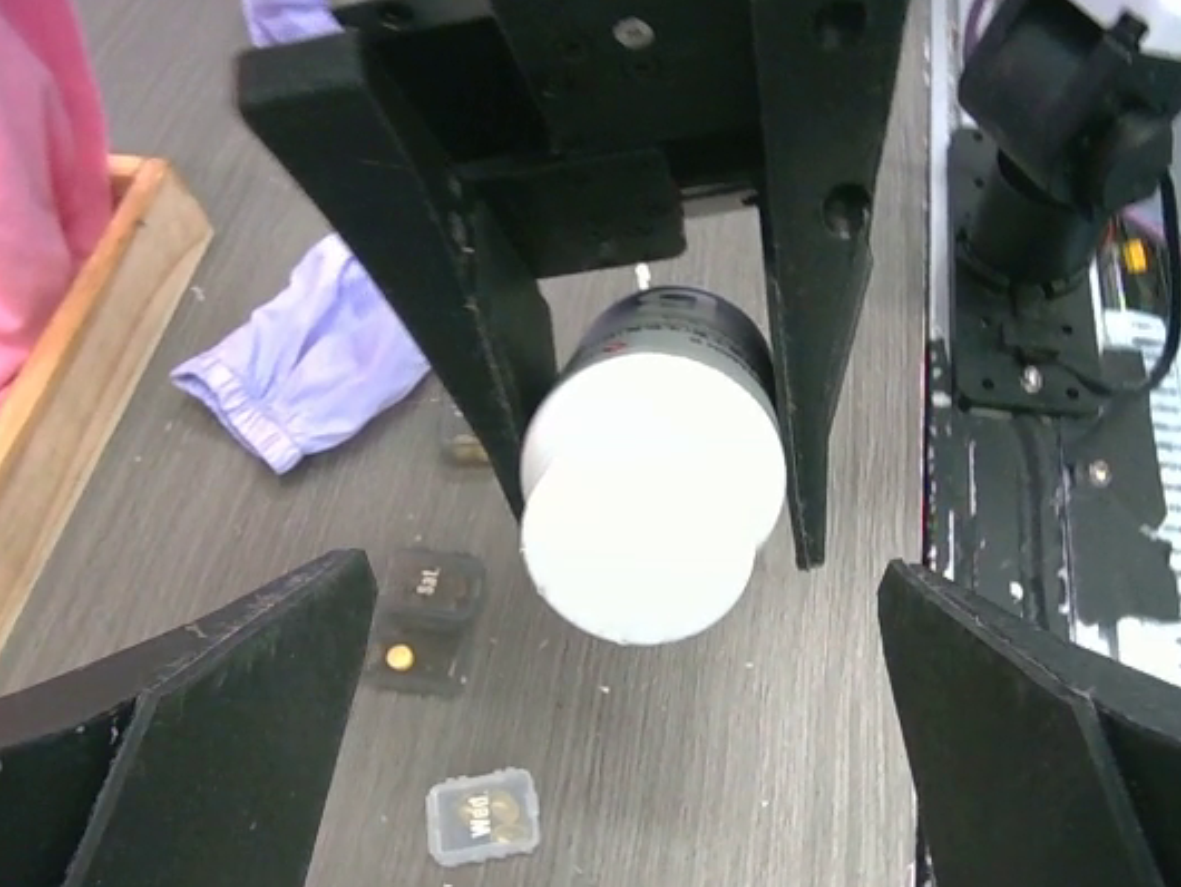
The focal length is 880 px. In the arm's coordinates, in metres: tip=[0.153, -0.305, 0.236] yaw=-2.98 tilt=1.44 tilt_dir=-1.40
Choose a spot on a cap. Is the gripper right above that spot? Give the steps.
Cap: at (654, 504)
Where the gripper would land: (622, 573)
Offset right in the image ≈ 0.006 m
Offset up in the image ≈ 0.005 m
Image right, in the arm's axes = (cos(yaw), sin(yaw)) = (cos(-2.98), sin(-2.98)) = (-0.987, -0.161)
Image up, in the arm's axes = (-sin(yaw), cos(yaw)) = (0.161, -0.987)
Move = offset right × image right + offset up × image up = 0.006 × (-0.987, -0.161) + 0.005 × (0.161, -0.987) = (-0.005, -0.006) m
Goal = tip + move = (0.153, -0.305) + (-0.005, -0.006) = (0.148, -0.311) m
Distance to move = √((-0.005)² + (-0.006)²) = 0.008 m
Lined up (within 0.02 m)? 0.008 < 0.02, so yes
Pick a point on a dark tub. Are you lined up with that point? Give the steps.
Dark tub: at (424, 616)
Where the gripper would land: (622, 573)
Offset right in the image ≈ -0.096 m
Offset up in the image ≈ 0.075 m, after correcting for the viewing angle (in raw pixels, the point is below the landing spot)
Image right, in the arm's axes = (cos(yaw), sin(yaw)) = (cos(-2.98), sin(-2.98)) = (-0.987, -0.161)
Image up, in the arm's axes = (-sin(yaw), cos(yaw)) = (0.161, -0.987)
Move = offset right × image right + offset up × image up = -0.096 × (-0.987, -0.161) + 0.075 × (0.161, -0.987) = (0.107, -0.059) m
Goal = tip + move = (0.153, -0.305) + (0.107, -0.059) = (0.260, -0.364) m
Distance to move = √(0.107² + (-0.059)²) = 0.122 m
Lined up (within 0.02 m)? 0.122 ≥ 0.02, so no
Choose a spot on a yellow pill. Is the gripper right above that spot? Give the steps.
Yellow pill: at (395, 656)
Where the gripper would land: (622, 573)
Offset right in the image ≈ -0.111 m
Offset up in the image ≈ 0.064 m, after correcting for the viewing angle (in raw pixels, the point is below the landing spot)
Image right, in the arm's axes = (cos(yaw), sin(yaw)) = (cos(-2.98), sin(-2.98)) = (-0.987, -0.161)
Image up, in the arm's axes = (-sin(yaw), cos(yaw)) = (0.161, -0.987)
Move = offset right × image right + offset up × image up = -0.111 × (-0.987, -0.161) + 0.064 × (0.161, -0.987) = (0.120, -0.045) m
Goal = tip + move = (0.153, -0.305) + (0.120, -0.045) = (0.273, -0.350) m
Distance to move = √(0.120² + (-0.045)²) = 0.128 m
Lined up (within 0.02 m)? 0.128 ≥ 0.02, so no
